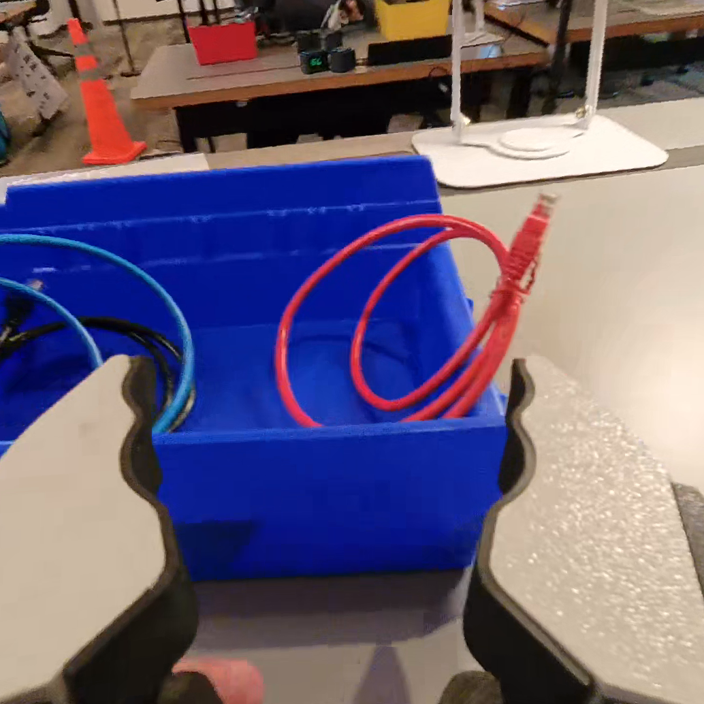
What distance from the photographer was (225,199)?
0.329 metres

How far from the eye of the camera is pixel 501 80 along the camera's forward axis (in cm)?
188.4

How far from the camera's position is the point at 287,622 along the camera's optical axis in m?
0.211

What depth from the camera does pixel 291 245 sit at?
1.123 feet

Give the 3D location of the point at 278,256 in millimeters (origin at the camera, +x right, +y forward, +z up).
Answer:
(-47, 344, 58)

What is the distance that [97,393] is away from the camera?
0.105m

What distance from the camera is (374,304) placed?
33.3cm

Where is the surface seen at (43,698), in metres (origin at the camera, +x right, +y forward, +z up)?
(-0.033, 0.055, -0.037)

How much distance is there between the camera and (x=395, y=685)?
191 millimetres

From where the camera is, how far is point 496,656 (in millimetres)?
70

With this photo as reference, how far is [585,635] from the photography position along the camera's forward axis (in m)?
0.064

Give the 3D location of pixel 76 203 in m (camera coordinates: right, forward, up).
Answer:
(-0.164, 0.326, 0.087)
